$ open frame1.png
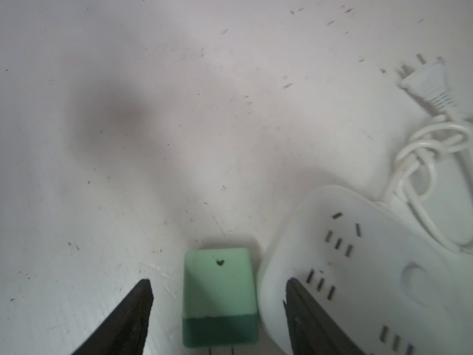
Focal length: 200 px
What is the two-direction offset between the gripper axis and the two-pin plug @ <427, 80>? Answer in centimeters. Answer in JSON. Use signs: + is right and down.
{"right_cm": 19.2, "down_cm": -7.8}
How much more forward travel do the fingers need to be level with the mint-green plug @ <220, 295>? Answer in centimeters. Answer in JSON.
{"value_cm": 0.8}
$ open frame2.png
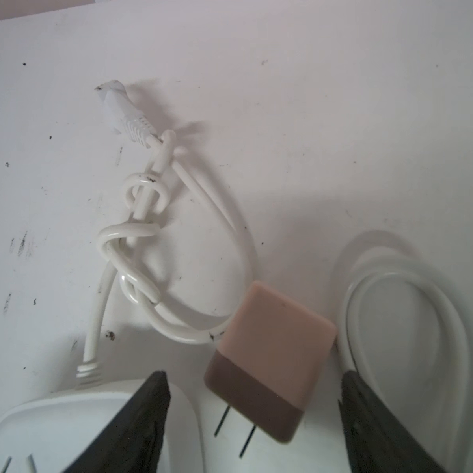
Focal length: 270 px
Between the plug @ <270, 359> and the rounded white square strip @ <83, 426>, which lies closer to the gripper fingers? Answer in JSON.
{"value": "plug"}
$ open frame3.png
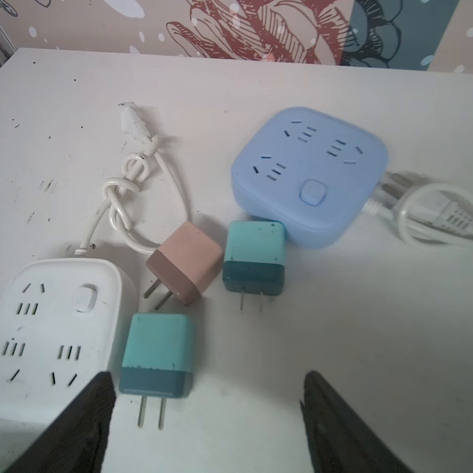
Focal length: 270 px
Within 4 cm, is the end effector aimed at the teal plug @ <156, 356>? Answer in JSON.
{"value": false}
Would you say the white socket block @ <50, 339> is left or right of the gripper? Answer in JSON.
{"value": "left"}
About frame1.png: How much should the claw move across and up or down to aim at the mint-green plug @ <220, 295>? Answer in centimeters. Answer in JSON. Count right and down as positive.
{"right_cm": 0.2, "down_cm": 1.7}
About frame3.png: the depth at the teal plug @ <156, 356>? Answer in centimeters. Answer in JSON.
{"value_cm": 16.5}
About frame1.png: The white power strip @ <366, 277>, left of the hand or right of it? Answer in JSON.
{"value": "right"}
